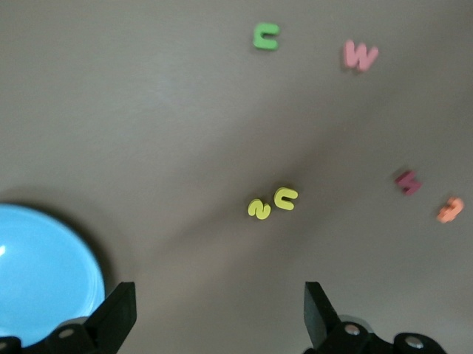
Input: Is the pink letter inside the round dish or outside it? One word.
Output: Outside
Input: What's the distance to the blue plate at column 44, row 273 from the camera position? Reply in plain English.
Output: It's about 32.7cm away.
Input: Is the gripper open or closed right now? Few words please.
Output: Open, jaws apart
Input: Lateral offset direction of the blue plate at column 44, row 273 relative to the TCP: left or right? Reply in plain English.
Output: That's left.
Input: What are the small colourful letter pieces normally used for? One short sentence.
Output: They're normally used for spelling out words or teaching kids the alphabet.
